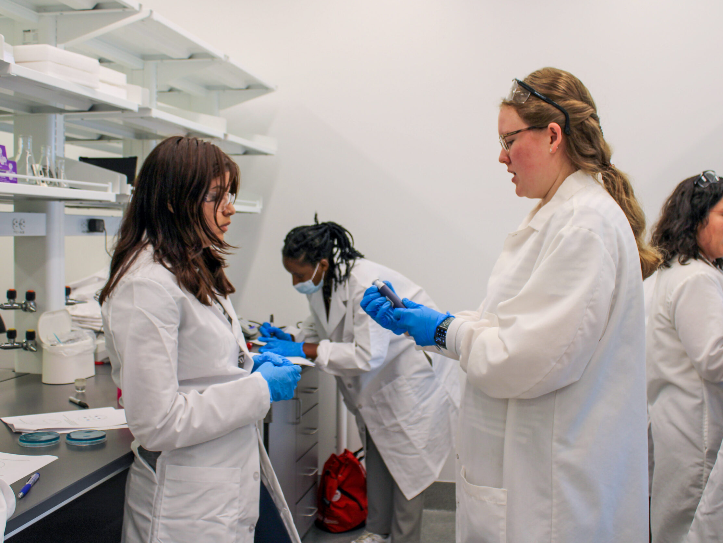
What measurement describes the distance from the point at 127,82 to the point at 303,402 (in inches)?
67.8

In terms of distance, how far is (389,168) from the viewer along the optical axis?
283cm

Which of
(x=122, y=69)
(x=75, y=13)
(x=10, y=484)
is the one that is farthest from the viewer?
(x=122, y=69)

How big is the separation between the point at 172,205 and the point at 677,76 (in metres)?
2.48

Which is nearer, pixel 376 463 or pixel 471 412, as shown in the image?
pixel 471 412

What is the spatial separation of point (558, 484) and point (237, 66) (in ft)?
6.76

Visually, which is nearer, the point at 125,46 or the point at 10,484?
the point at 10,484

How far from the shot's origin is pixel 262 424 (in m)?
1.96

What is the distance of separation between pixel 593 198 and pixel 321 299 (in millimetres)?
1353

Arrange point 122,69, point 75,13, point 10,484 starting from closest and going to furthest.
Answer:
point 10,484 → point 75,13 → point 122,69

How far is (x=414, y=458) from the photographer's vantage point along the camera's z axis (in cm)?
210

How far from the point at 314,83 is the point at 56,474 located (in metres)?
2.28

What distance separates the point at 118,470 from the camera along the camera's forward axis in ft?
4.03

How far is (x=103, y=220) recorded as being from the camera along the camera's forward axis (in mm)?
2190

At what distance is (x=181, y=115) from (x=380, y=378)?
4.59 ft

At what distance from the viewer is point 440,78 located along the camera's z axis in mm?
2757

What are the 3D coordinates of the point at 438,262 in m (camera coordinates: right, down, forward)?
(0.39, -0.05, 2.81)

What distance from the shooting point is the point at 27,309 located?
1.89m

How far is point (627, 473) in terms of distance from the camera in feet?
3.57

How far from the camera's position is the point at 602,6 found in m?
2.63

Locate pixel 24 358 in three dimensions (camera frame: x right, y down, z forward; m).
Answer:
(-1.24, 0.32, 2.00)

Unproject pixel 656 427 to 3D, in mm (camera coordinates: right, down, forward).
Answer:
(967, 510, 1819)

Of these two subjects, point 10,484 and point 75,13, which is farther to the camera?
point 75,13
